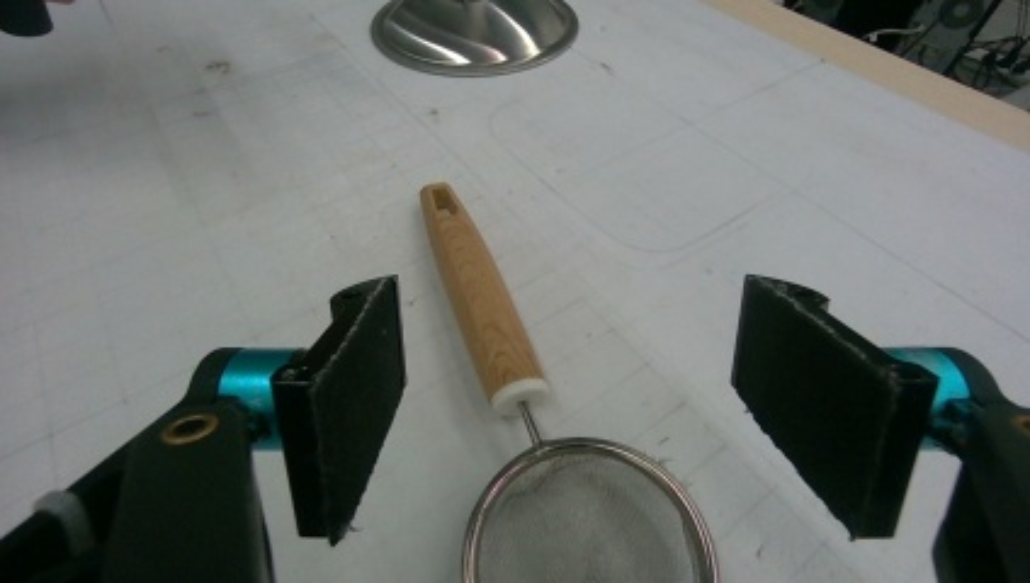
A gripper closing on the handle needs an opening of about 22 millimeters.
